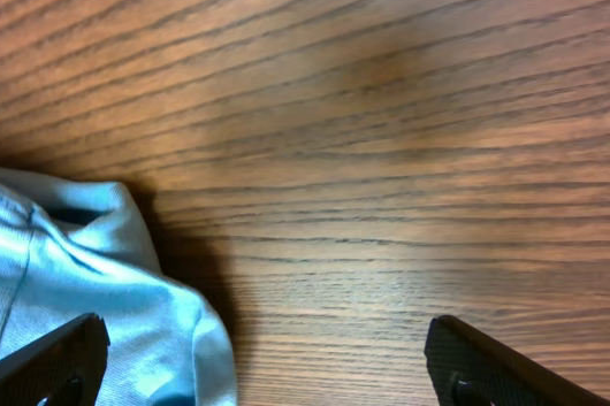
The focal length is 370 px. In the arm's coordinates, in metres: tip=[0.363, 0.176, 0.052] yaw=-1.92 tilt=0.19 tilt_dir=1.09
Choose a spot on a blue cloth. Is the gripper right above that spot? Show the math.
Blue cloth: at (28, 251)
Where the gripper would land: (294, 226)
Offset right in the image ≈ -0.098 m
Offset up in the image ≈ -0.006 m
Image right, in the arm's axes = (cos(yaw), sin(yaw)) = (cos(-1.92), sin(-1.92)) = (-0.342, -0.940)
Image up, in the arm's axes = (-sin(yaw), cos(yaw)) = (0.940, -0.342)
Move = offset right * image right + offset up * image up = -0.098 * (-0.342, -0.940) + (-0.006) * (0.940, -0.342) = (0.028, 0.094) m
Goal = tip + move = (0.363, 0.176) + (0.028, 0.094) = (0.391, 0.270) m
Distance to move = sqrt(0.028^2 + 0.094^2) = 0.098 m
Lined up (within 0.02 m)? 0.098 >= 0.02, so no
